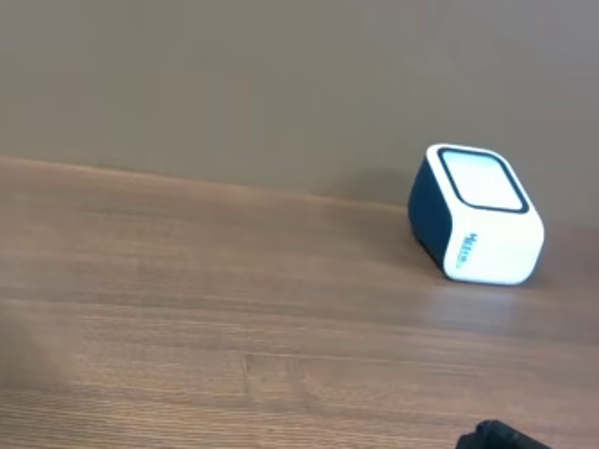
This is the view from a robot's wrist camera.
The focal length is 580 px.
distance from camera to the point at (562, 133): 68.5 centimeters
depth at the point at (129, 38): 54.3 centimeters
the point at (149, 376) z-depth: 34.7 centimeters
lens-to-point at (36, 446) distance: 28.0 centimeters
the point at (152, 11) depth: 53.6 centimeters
direct distance the point at (562, 133)–the point at (152, 11): 45.1 centimeters
camera depth of the point at (185, 86): 57.6 centimeters
the point at (354, 156) depth value: 65.0 centimeters
